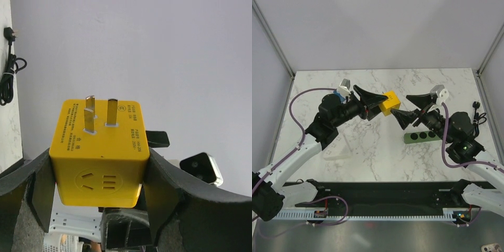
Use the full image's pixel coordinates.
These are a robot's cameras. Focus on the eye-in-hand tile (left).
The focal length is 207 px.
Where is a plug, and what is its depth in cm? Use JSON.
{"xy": [99, 158], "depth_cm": 11.5}
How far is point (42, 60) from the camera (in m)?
0.74
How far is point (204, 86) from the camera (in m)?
0.72
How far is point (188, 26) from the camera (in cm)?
68.2
